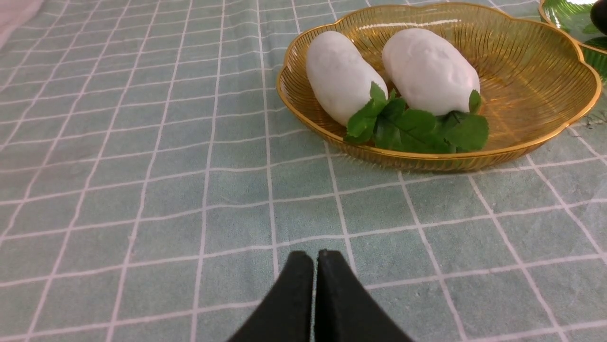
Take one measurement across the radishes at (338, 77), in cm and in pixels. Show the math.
Real span ~ 4.8 cm
Endpoints: (315, 96), (363, 58)
Span in pixels = sqrt((363 - 315)**2 + (96 - 58)**2) = 61 px
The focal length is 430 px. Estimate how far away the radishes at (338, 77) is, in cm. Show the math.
Depth = focal length * real span / span in pixels = 430 * 4.8 / 61 = 33.8 cm
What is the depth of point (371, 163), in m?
0.325
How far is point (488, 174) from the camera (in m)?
0.308
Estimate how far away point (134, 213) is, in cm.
31.2
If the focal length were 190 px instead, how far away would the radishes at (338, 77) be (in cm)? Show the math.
Depth = focal length * real span / span in pixels = 190 * 4.8 / 61 = 15.0 cm
